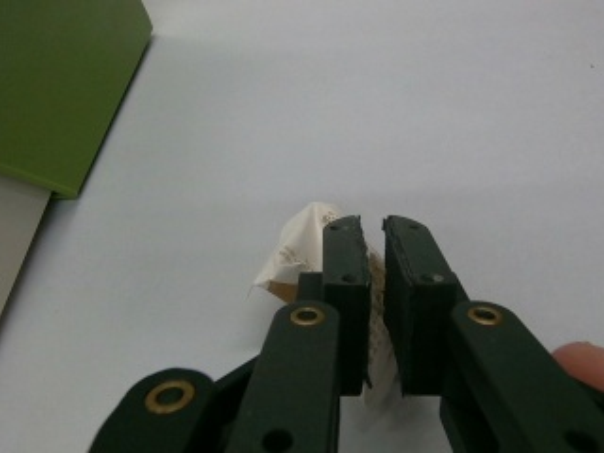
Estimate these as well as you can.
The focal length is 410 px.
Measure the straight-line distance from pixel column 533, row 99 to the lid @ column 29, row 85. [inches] I'd say 7.5 in.
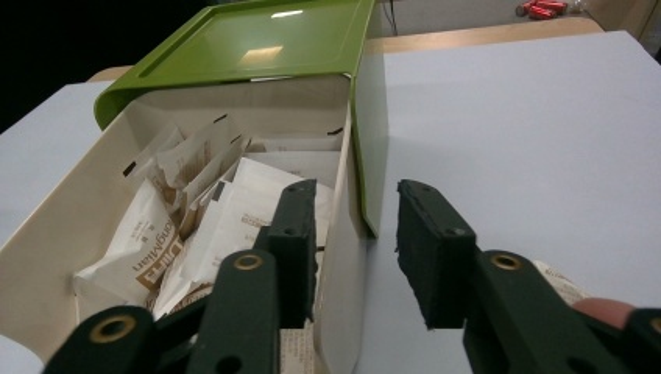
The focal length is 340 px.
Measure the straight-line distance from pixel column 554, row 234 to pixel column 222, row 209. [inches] I'd say 8.1 in.
